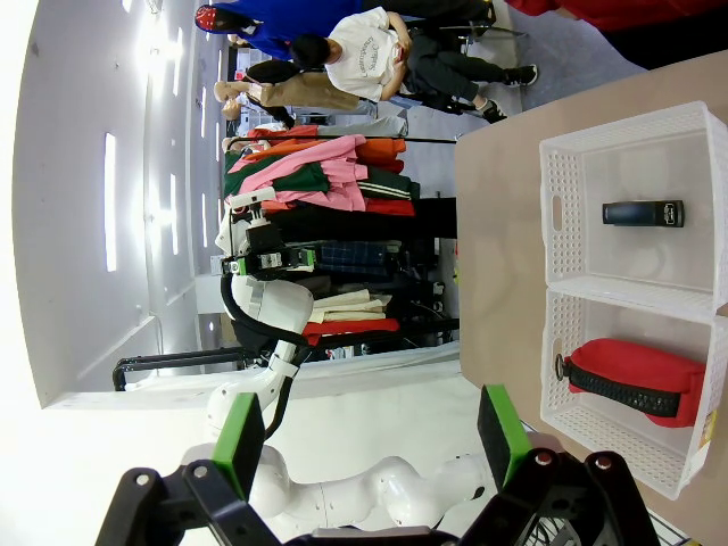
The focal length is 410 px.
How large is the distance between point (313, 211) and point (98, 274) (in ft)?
6.54

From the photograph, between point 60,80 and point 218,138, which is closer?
point 60,80

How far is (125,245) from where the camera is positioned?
3228mm

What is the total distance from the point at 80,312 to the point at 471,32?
3.06m

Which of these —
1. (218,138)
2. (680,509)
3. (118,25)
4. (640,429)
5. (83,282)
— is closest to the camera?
(680,509)

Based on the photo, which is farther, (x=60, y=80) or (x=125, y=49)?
(x=125, y=49)

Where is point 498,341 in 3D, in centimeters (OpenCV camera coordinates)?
(28.3, 13.2, 83.8)

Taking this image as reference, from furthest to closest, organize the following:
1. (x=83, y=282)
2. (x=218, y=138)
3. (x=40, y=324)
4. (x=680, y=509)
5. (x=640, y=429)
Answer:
(x=218, y=138) → (x=83, y=282) → (x=40, y=324) → (x=640, y=429) → (x=680, y=509)

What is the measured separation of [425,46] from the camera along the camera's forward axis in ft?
5.79

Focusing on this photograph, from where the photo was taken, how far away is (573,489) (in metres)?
0.09

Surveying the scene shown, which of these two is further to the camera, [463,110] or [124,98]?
[124,98]

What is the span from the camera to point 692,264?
377mm

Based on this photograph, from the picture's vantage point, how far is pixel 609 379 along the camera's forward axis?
422 millimetres

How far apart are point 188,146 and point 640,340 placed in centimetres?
541.3

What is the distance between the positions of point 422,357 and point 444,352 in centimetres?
14.2

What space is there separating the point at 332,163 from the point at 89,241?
2062mm

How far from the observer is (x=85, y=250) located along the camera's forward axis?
251.2 cm

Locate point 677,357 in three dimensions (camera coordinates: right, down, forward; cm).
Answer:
(37.0, 9.3, 38.5)

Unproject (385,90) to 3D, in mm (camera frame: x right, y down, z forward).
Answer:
(103, -983, 1996)

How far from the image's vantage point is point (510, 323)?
793mm

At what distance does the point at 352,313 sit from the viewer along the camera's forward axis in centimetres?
205.5

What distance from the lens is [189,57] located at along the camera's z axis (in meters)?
4.53

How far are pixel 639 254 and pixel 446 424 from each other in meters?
1.73
